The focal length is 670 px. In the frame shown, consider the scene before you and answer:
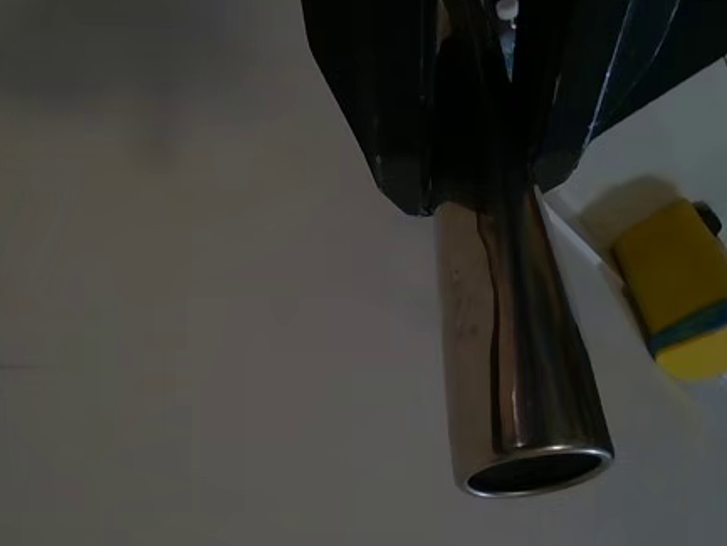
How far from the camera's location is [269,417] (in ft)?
1.180

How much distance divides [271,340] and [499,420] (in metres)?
0.325

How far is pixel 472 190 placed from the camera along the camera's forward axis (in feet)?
0.278

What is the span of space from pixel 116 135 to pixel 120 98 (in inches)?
1.21

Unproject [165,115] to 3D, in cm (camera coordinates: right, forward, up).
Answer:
(-12.2, 42.1, 9.8)

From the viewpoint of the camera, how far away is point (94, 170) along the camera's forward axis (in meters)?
0.354

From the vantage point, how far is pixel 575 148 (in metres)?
0.087

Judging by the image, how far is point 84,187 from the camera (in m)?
0.344

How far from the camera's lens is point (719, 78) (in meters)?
1.012

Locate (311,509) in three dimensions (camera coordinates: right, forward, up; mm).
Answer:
(-27, 349, -124)

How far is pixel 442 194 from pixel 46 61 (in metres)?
0.346

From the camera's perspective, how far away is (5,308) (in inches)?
10.96

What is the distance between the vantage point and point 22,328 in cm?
28.0

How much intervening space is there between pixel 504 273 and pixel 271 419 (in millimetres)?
298

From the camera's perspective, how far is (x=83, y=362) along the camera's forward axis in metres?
0.293

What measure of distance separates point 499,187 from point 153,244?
0.304 m

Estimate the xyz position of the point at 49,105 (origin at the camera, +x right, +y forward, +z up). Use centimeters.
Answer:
(-16.1, 35.3, 8.6)
